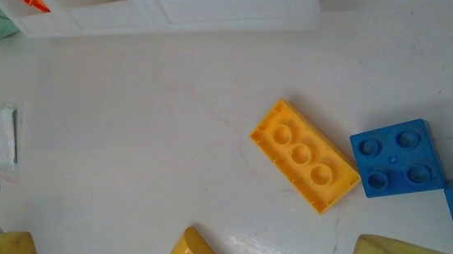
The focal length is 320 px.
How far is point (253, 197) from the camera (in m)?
0.219
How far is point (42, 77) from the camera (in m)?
0.436
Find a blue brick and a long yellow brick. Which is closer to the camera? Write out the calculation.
Blue brick: at (396, 159), depth ≈ 14.6 cm
Long yellow brick: at (303, 155), depth ≈ 18.6 cm
Depths: 14.6 < 18.6
Answer: blue brick
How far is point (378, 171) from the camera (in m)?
0.148
